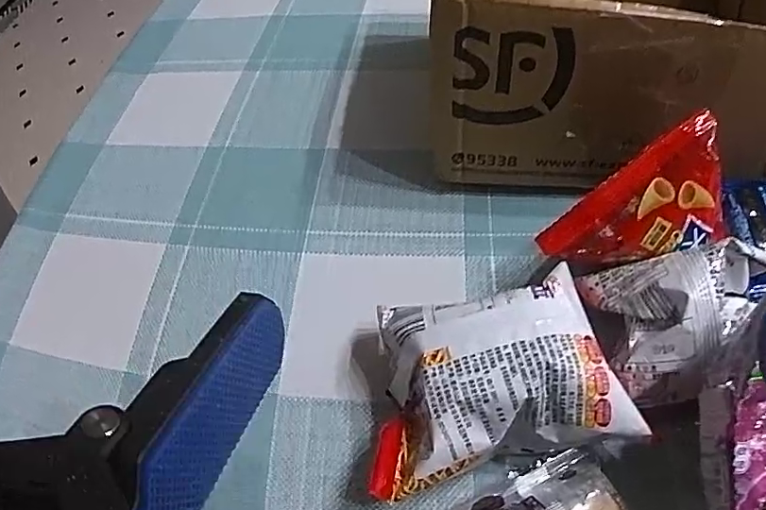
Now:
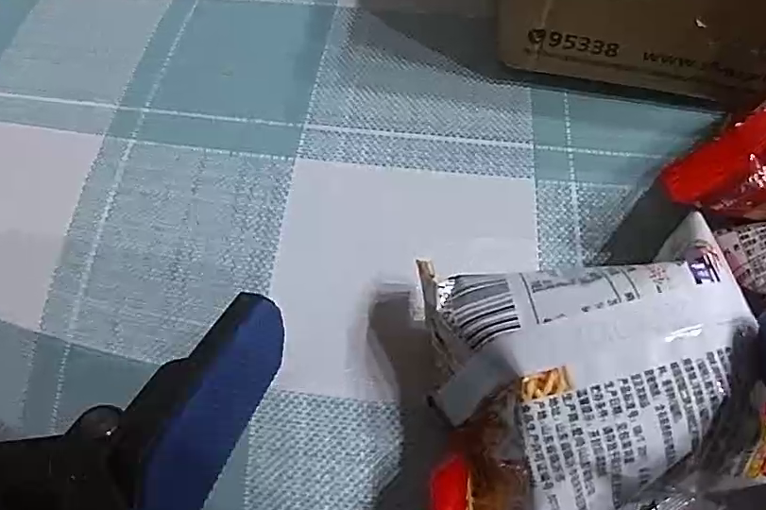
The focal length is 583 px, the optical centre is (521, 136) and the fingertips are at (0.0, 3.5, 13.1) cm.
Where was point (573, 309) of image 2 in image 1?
[455, 316]
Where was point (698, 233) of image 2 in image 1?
[556, 274]
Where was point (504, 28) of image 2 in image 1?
[436, 155]
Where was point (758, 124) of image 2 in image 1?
[598, 196]
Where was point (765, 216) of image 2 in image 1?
[618, 261]
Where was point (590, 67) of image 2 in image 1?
[501, 175]
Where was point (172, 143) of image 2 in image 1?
[216, 247]
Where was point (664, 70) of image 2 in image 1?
[553, 171]
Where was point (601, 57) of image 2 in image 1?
[506, 167]
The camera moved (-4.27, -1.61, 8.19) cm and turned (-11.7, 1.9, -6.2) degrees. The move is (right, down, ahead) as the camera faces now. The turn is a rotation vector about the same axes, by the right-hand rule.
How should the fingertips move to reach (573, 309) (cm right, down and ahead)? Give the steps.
In image 1: (455, 316)
Lens distortion: small
With the camera's turn undone = (455, 316) rotated by (11.7, -1.9, 6.2) degrees = (426, 184)
Shift in x = 426 - 573 = -147 px
Pixels from centre = 426 - 521 = -95 px
Depth = (focal length * move right - pixels from centre * move ahead) / shift = (583 * (-4.27) - (-95) * 8.19) / (-147) = (-2489.41 - (-778.05)) / (-147) = -1711.36 / (-147) = 11.6 cm
Right of the camera ~ 1.1 cm
Down from the camera ~ 3.6 cm
Offset = (right, down, depth) - fingertips = (1.1, 3.6, 11.6) - (0.0, 3.5, 13.1) = (1.1, 0.1, -1.5) cm
Between the fingers? yes
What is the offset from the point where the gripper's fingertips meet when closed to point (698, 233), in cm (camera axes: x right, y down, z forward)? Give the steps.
In image 1: (556, 274)
Lens distortion: small
With the camera's turn undone = (556, 274) rotated by (11.7, -1.9, 6.2) degrees = (528, 154)
Shift in x = 528 - 698 = -170 px
Pixels from centre = 528 - 521 = 7 px
Depth = (focal length * move right - pixels from centre * move ahead) / shift = (583 * (-4.27) - 7 * 8.19) / (-170) = (-2489.41 - 57.33) / (-170) = -2546.74 / (-170) = 15.0 cm
Right of the camera ~ 4.8 cm
Down from the camera ~ 2.6 cm
Offset = (right, down, depth) - fingertips = (4.8, 2.6, 15.0) - (0.0, 3.5, 13.1) = (4.8, -0.9, 1.9) cm
Between the fingers? no
